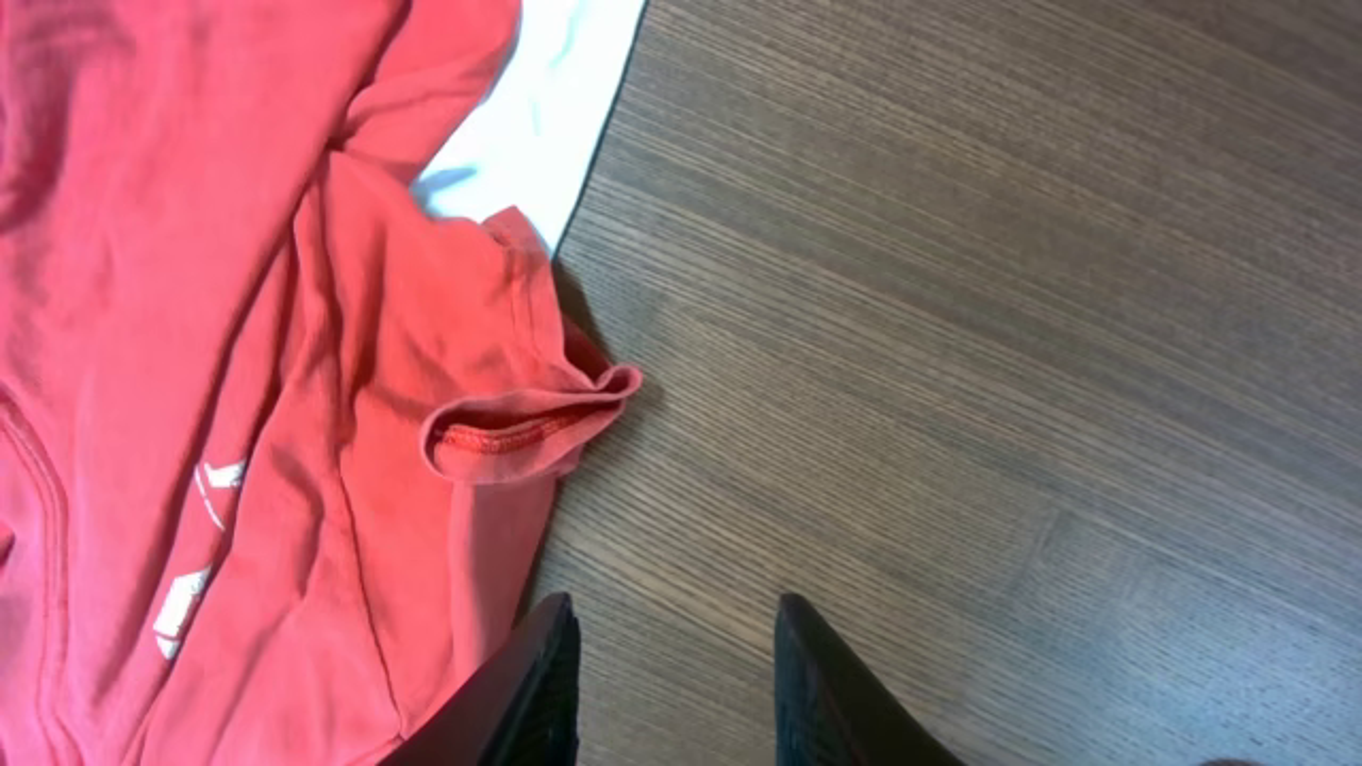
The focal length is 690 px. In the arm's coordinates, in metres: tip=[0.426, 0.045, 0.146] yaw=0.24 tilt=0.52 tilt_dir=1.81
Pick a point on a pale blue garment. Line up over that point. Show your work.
Pale blue garment: pixel (513, 160)
Spot straight below the gripper: (678, 505)
Offset right in the picture ≈ -0.060 m
Offset up in the picture ≈ 0.124 m
Picture right, in the arm's axes = (cos(yaw), sin(yaw)) = (cos(0.24), sin(0.24)) = (0.971, 0.238)
Picture up, in the arm's axes = (-sin(yaw), cos(yaw)) = (-0.238, 0.971)
Move = offset right * picture right + offset up * picture up = -0.060 * (0.971, 0.238) + 0.124 * (-0.238, 0.971) = (-0.088, 0.106) m
Target = tip + move = (0.426, 0.045) + (-0.088, 0.106) = (0.338, 0.151) m
Distance to move = sqrt((-0.088)^2 + 0.106^2) = 0.138 m
Lined up before the move (within 0.02 m)? 0.138 >= 0.02, so no
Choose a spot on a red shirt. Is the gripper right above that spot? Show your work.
Red shirt: pixel (309, 394)
Spot straight below the gripper: (678, 505)
Offset right in the picture ≈ -0.118 m
Offset up in the picture ≈ 0.037 m
Picture right, in the arm's axes = (cos(yaw), sin(yaw)) = (cos(0.24), sin(0.24)) = (0.971, 0.238)
Picture up, in the arm's axes = (-sin(yaw), cos(yaw)) = (-0.238, 0.971)
Move = offset right * picture right + offset up * picture up = -0.118 * (0.971, 0.238) + 0.037 * (-0.238, 0.971) = (-0.123, 0.008) m
Target = tip + move = (0.426, 0.045) + (-0.123, 0.008) = (0.303, 0.053) m
Distance to move = sqrt((-0.123)^2 + 0.008^2) = 0.123 m
Lined up (within 0.02 m)? 0.123 >= 0.02, so no
